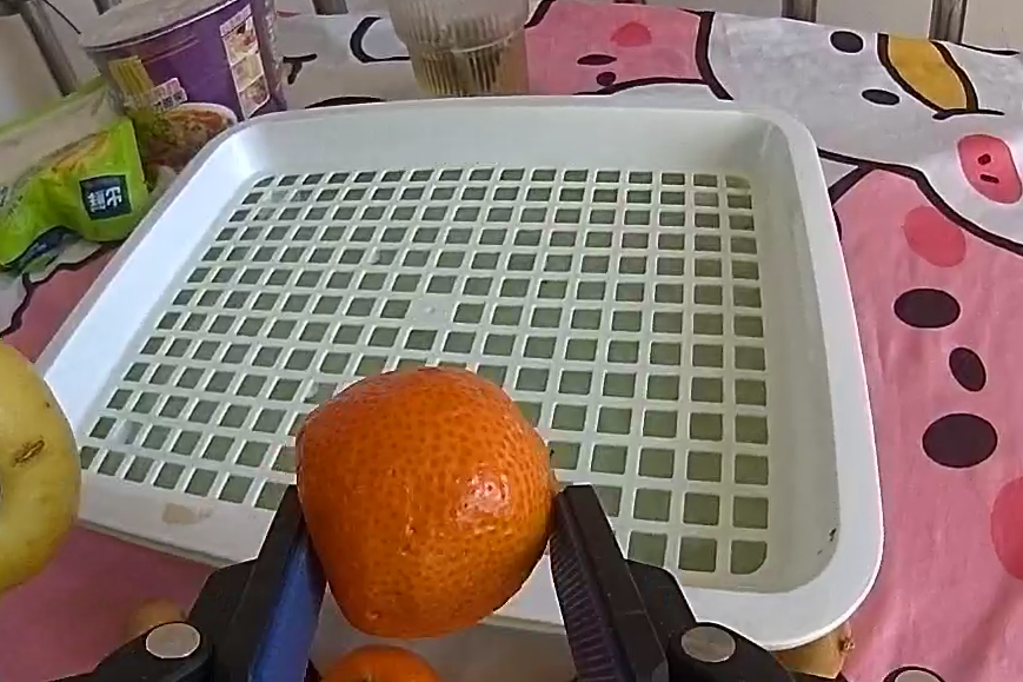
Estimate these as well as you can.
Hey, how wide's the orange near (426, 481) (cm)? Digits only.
3.8

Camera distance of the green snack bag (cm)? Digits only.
37.0

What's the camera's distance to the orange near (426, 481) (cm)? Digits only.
10.0

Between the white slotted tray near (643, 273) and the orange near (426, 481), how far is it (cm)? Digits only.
20.7

